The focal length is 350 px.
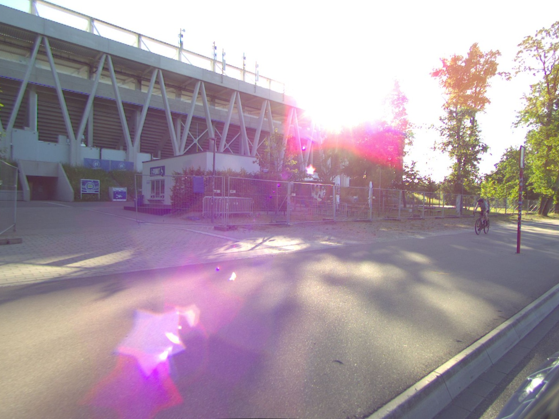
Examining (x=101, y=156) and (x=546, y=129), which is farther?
(x=101, y=156)

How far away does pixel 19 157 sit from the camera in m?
43.0

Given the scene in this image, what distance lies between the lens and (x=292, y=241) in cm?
1052

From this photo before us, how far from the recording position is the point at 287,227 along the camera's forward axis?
47.9 ft

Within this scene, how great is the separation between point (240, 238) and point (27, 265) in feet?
18.9

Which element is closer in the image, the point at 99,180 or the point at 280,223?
the point at 280,223

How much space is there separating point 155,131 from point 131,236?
64603 mm

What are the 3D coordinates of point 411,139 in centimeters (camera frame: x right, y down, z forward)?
(1687, -861, 4544)

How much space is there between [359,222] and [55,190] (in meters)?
38.8

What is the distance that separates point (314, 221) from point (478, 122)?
120ft

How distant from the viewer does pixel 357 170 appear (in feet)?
145

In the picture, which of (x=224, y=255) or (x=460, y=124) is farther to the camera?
(x=460, y=124)

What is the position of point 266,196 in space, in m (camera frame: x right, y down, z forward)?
(-0.94, -0.87, 23.23)

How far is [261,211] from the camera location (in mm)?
22417

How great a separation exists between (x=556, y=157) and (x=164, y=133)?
64394 millimetres

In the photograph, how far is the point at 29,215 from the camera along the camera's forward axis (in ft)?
55.0

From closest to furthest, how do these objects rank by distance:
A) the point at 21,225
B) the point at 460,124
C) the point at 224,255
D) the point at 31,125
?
1. the point at 224,255
2. the point at 21,225
3. the point at 460,124
4. the point at 31,125

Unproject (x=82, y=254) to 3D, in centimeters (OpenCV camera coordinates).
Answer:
(-424, 92, 722)

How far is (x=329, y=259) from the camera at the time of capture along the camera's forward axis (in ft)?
25.8

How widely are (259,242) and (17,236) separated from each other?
6.67 m

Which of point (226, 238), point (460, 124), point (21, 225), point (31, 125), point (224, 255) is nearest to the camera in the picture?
point (224, 255)

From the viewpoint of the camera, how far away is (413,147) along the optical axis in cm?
5028

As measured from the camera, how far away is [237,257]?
769 cm
